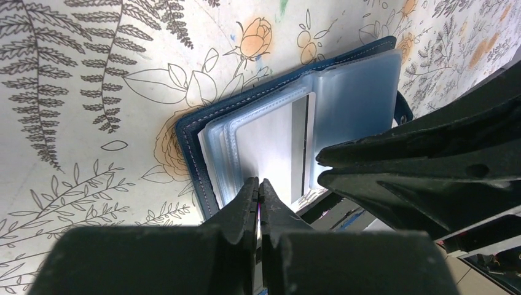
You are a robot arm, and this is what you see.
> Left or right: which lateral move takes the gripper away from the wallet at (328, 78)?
left
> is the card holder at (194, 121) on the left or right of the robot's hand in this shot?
left
